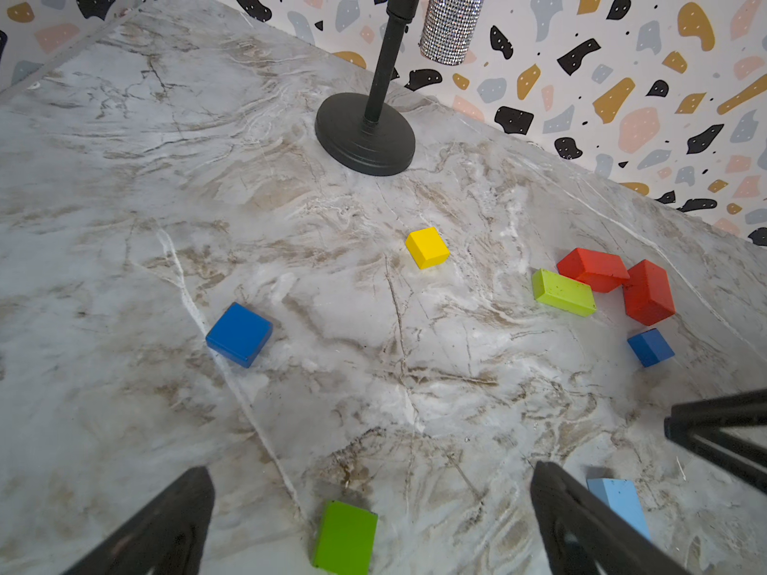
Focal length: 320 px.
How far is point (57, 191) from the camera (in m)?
0.24
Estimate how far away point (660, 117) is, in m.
0.46
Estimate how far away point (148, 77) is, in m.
0.32
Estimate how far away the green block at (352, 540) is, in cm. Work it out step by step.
Actual span ~ 3.2 cm
Endpoints: (316, 533), (373, 545)
Span in pixels = sqrt((373 - 316)**2 + (545 - 533)**2) = 58 px
Distance = focal length * actual span / span in pixels = 320 * 3.2 / 58 = 17.7 cm
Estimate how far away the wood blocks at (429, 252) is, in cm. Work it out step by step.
Actual span ~ 3.5 cm
Endpoints: (417, 231), (437, 265)
Span in pixels = sqrt((437 - 417)**2 + (265 - 231)**2) = 39 px
Distance = focal length * actual span / span in pixels = 320 * 3.5 / 39 = 28.7 cm
